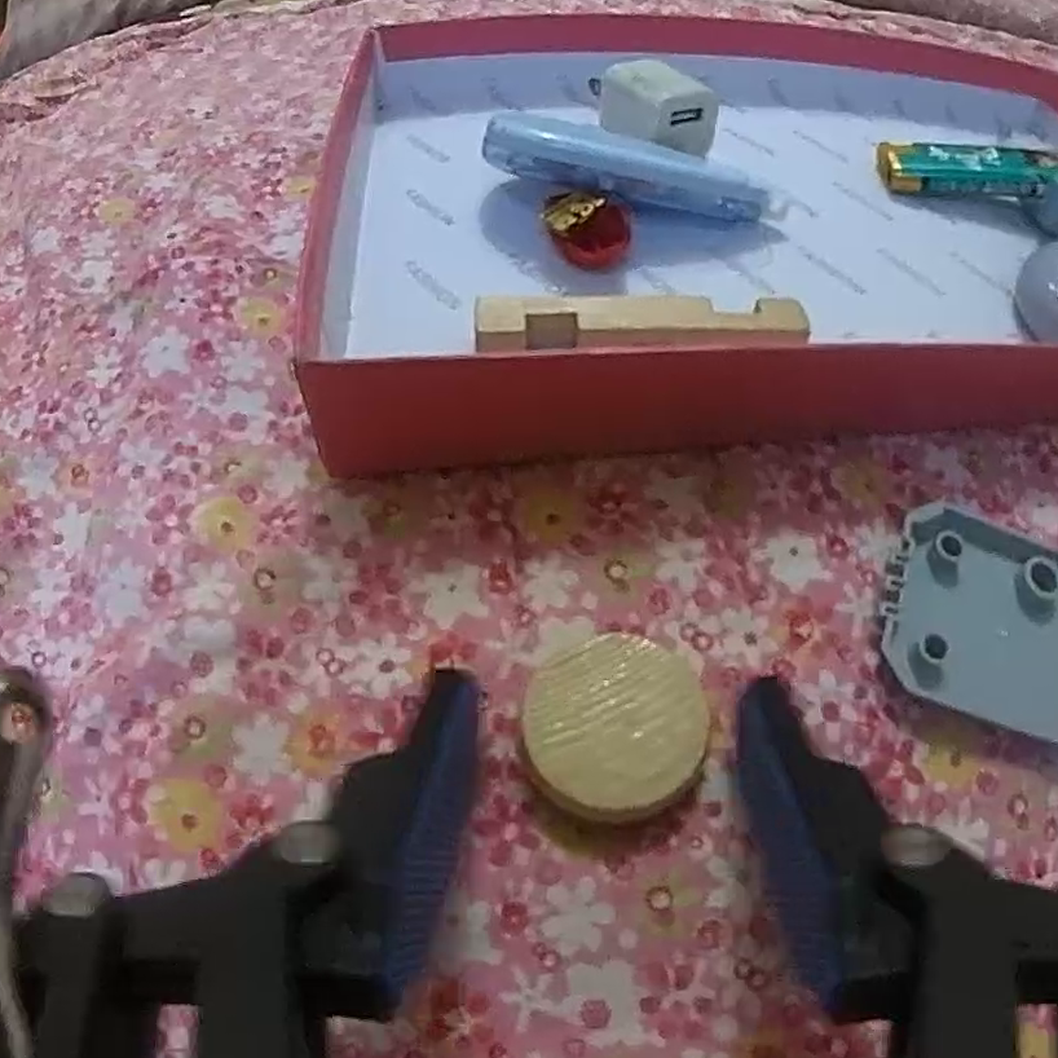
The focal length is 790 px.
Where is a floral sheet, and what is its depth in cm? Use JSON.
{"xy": [75, 479], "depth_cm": 15.2}
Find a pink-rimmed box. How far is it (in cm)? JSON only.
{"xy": [391, 404], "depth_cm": 13.9}
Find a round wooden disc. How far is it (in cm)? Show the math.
Location: (615, 713)
Edge pixels: (523, 728), (709, 728)
Size in the image = 709 - 523 = 186 px
Physical size: about 2.9 cm
Depth = focal length * physical size / size in the image = 790 * 2.9 / 186 = 12.3 cm
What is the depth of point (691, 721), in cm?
12.1
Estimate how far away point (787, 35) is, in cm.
25.5
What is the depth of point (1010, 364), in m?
0.153
